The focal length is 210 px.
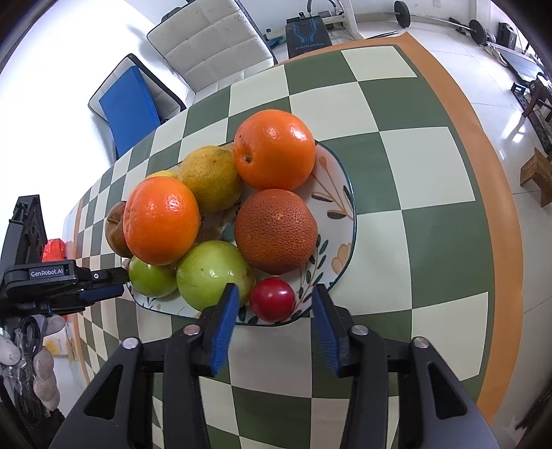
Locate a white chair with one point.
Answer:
(210,45)

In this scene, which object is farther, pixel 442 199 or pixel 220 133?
pixel 220 133

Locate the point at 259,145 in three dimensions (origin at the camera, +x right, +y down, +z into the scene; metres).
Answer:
(-0.009, -0.055, 0.125)

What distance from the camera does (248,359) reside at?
0.545ft

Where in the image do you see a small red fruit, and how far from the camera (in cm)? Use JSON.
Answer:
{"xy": [272, 299], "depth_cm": 12.4}

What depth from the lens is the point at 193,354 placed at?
6.6 cm

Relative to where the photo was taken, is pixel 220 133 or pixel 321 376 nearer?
pixel 321 376

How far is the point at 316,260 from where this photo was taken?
0.147 metres

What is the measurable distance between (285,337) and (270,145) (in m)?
0.142

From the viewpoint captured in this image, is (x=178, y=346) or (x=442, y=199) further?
(x=442, y=199)

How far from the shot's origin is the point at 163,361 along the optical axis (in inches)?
2.43

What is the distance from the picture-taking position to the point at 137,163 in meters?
0.303

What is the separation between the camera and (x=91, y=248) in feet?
1.127

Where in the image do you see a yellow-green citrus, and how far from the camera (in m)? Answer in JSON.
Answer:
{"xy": [211, 181], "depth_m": 0.148}

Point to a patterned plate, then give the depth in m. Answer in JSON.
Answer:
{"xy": [340, 221], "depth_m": 0.137}

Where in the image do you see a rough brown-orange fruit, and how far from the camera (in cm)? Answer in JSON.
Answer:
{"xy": [275, 230], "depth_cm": 11.9}

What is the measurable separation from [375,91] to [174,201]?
0.691ft

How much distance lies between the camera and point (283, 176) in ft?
0.431

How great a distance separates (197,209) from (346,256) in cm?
10.1

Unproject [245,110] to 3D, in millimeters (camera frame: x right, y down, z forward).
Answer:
(-34, -146, 221)

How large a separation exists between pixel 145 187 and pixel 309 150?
0.109 metres

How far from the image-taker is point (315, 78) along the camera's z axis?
19.3 centimetres
